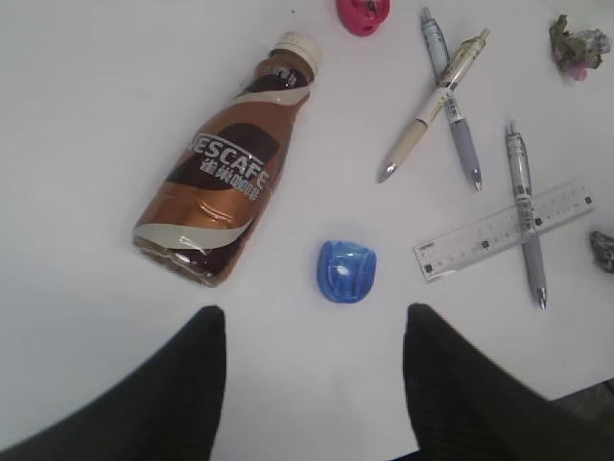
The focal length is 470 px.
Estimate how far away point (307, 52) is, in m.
0.296
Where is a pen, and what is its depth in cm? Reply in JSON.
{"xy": [523, 206], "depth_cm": 37.2}
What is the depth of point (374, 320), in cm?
32.6
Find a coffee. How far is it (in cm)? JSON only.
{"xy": [230, 182], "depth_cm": 25.1}
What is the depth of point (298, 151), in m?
0.329
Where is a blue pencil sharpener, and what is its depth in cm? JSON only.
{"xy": [347, 272], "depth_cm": 30.5}
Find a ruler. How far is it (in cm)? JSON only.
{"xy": [481, 235], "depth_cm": 36.1}
